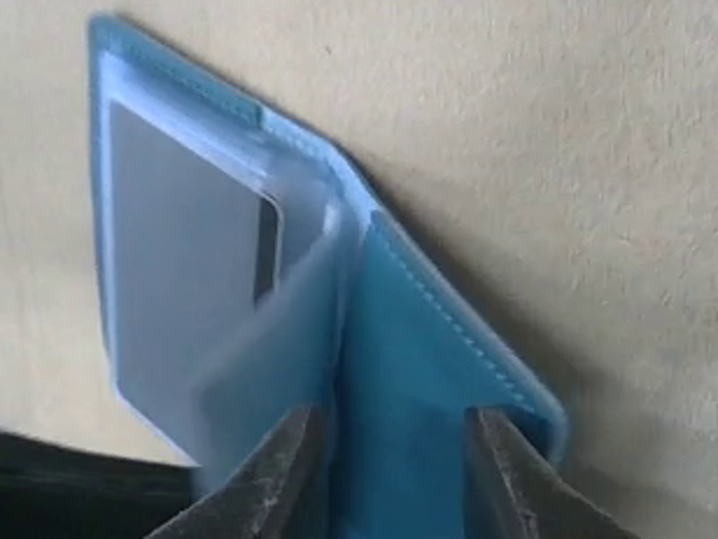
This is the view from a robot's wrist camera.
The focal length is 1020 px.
What distance is the spot at column 590, row 201 from the camera at?
1. 160 mm 2. 80 mm 3. 40 mm
=> 1
Can you measure the spot at column 59, row 248 to the spot at column 182, row 316?
1. 23 mm 2. 12 mm 3. 43 mm 4. 81 mm
=> 4
Now determine: the spot at column 283, row 351 or the spot at column 220, row 75, which is farther from the camera?
1. the spot at column 283, row 351 2. the spot at column 220, row 75
=> 2
What's the depth of the spot at column 59, row 248 in this frame?
1. 527 mm 2. 299 mm
=> 2
The spot at column 383, row 521 vs the spot at column 182, row 316: is the first one farther from the camera?
1. Yes 2. No
=> 2
how far away is the spot at column 583, row 383 from the camera in this shot
1. 347 mm 2. 173 mm 3. 87 mm 4. 694 mm
=> 2
need distance the spot at column 590, row 201 to the spot at column 383, row 521
1. 71 mm 2. 39 mm
=> 1
how far is the spot at column 283, row 351 from the spot at column 220, row 75 in real life
1. 29 mm 2. 43 mm 3. 65 mm
=> 3
